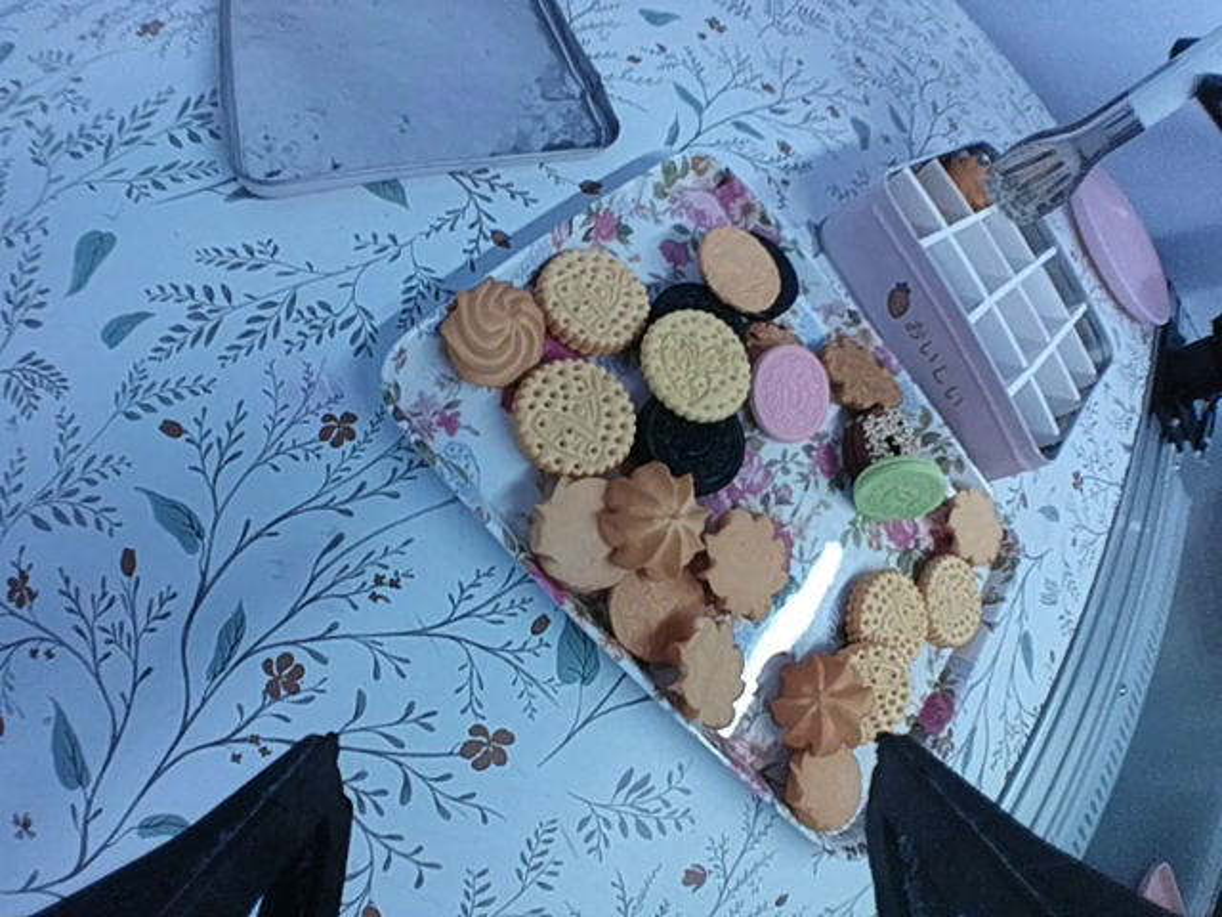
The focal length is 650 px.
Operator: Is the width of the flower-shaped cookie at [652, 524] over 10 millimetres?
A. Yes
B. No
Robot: A
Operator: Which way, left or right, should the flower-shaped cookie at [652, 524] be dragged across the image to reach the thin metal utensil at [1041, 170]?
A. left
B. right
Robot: B
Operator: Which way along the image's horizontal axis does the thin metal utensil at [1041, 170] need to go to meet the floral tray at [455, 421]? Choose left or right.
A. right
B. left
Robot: B
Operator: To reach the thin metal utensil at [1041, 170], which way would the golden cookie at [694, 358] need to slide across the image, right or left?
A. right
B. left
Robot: A
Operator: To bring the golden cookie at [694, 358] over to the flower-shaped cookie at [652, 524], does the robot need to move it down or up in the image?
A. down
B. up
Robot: A
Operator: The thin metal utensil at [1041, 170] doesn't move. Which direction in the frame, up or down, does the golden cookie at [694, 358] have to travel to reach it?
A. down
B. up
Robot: B
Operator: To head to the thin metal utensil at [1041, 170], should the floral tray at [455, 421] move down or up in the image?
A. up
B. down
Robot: A
